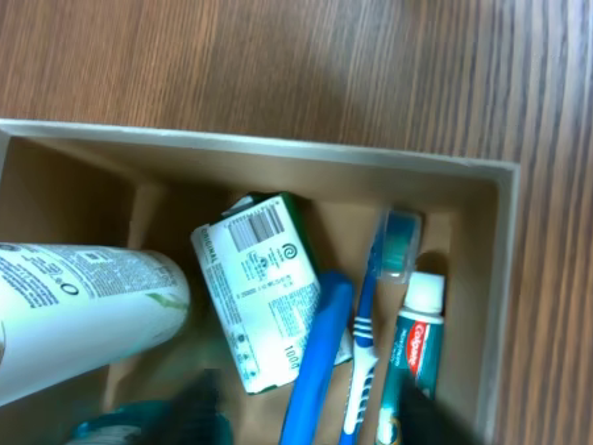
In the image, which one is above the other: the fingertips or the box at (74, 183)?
the box at (74, 183)

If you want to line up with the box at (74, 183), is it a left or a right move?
left

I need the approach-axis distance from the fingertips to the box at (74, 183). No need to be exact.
0.12 m

